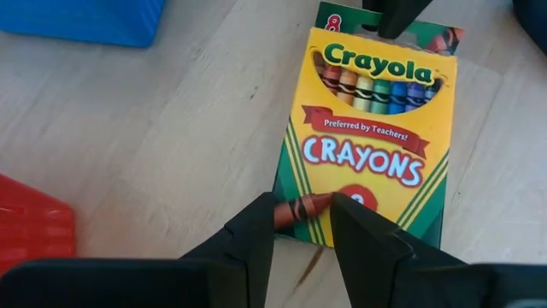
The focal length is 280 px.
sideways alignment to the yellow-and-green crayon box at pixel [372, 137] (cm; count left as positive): -3.1
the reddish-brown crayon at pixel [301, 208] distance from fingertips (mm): 2
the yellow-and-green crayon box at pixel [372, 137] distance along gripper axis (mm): 17
